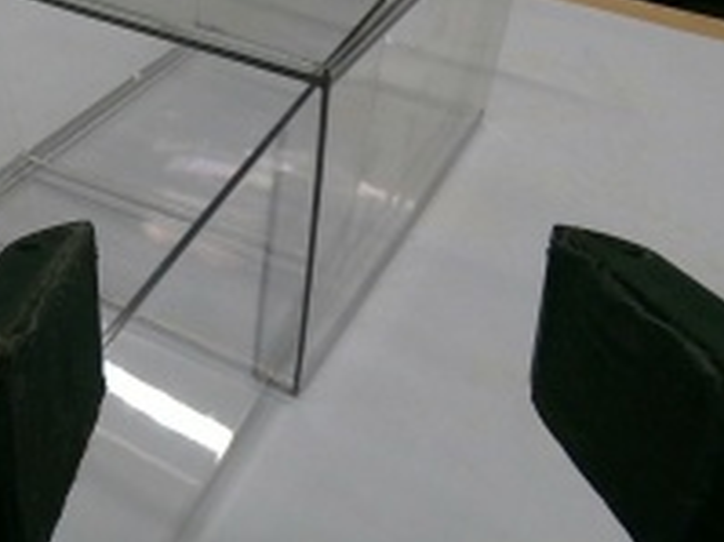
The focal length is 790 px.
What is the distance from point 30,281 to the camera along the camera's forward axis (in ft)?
0.256

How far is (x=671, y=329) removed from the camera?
8.0 cm

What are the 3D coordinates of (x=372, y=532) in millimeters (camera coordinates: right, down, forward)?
(2, 70, 215)

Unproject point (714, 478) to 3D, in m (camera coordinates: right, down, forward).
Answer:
(0.031, 0.019, 0.076)

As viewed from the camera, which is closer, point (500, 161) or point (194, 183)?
point (194, 183)

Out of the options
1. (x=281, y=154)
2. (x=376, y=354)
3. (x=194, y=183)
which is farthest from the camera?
(x=194, y=183)

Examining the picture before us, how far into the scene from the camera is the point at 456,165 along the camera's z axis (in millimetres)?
341

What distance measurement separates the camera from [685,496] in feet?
0.256

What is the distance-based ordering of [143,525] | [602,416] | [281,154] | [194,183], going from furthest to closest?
[194,183] → [143,525] → [281,154] → [602,416]

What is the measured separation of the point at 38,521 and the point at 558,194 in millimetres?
289

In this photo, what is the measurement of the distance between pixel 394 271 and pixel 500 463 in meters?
0.081

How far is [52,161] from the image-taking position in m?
0.303

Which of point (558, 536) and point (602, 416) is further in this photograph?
point (558, 536)

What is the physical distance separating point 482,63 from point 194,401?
0.586 ft

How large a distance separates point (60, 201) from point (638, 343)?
25.5cm

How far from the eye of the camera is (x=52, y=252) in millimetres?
85

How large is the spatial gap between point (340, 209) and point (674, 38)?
31.8cm

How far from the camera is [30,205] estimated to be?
28.9cm

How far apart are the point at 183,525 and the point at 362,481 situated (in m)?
0.051

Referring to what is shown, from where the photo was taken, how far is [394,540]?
215mm

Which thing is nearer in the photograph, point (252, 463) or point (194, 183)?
point (252, 463)

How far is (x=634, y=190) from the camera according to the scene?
1.126 ft

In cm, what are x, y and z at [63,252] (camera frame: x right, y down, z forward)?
(-3.3, -0.2, 8.5)
